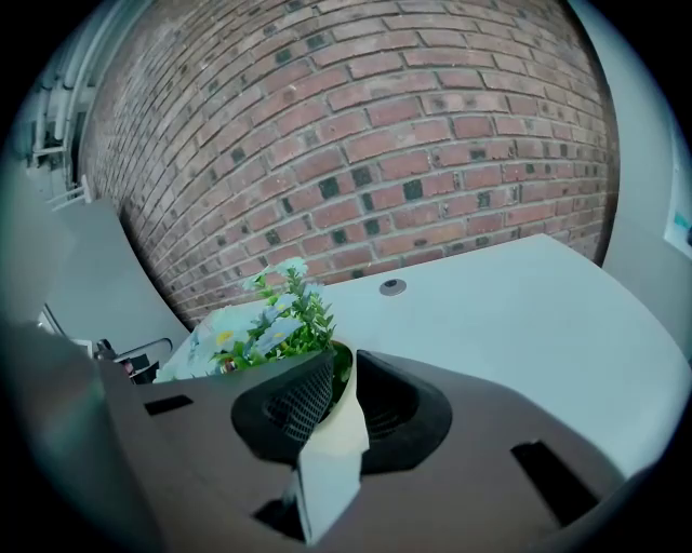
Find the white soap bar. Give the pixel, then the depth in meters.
I can't find the white soap bar in this picture.
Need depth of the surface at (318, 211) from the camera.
0.370m
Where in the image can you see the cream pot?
(337, 416)
